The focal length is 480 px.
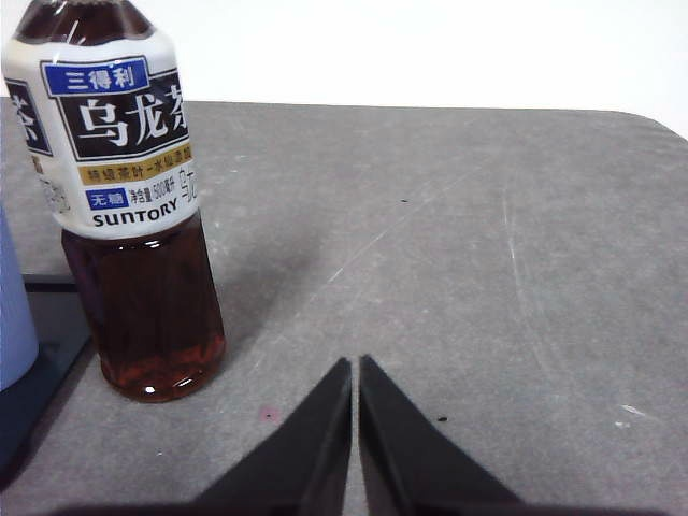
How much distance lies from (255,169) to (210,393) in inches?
11.25

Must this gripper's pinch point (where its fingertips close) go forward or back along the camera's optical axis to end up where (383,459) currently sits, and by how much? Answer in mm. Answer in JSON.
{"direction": "back", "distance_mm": 39}

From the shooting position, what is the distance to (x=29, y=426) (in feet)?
0.746

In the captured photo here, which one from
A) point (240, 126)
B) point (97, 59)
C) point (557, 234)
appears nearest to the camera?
point (97, 59)

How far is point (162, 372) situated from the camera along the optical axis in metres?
0.244

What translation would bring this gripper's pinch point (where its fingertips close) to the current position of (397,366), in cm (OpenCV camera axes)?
(2.4, 3.3, 15.4)

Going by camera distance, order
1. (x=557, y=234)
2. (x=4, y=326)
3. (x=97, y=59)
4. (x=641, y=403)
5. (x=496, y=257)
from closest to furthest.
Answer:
(x=97, y=59)
(x=4, y=326)
(x=641, y=403)
(x=496, y=257)
(x=557, y=234)

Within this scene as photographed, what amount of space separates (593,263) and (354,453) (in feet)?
0.812

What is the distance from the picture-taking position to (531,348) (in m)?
0.292

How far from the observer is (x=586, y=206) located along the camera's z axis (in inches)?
17.65

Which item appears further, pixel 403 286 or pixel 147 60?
pixel 403 286

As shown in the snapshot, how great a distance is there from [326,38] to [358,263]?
0.394 m

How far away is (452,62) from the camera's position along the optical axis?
2.130 ft

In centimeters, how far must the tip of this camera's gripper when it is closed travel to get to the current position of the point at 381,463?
3.6

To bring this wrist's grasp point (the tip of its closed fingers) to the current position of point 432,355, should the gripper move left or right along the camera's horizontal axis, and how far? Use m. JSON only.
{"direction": "right", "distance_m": 0.046}

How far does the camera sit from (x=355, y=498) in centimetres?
21.1

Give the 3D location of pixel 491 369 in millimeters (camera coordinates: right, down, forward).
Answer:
(80, 64, 277)

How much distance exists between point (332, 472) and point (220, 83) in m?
0.656

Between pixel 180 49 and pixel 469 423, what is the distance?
1.948 ft

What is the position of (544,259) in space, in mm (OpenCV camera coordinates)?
(147, 2, 373)

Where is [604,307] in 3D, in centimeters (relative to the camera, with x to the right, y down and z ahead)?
(16.9, 3.5, 32.7)

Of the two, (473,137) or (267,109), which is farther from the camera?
(267,109)

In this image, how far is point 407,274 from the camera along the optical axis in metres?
0.351

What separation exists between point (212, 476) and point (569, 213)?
0.365 metres

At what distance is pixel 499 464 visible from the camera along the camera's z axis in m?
0.227

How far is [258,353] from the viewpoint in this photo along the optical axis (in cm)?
28.2

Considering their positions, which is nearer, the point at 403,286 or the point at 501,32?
the point at 403,286
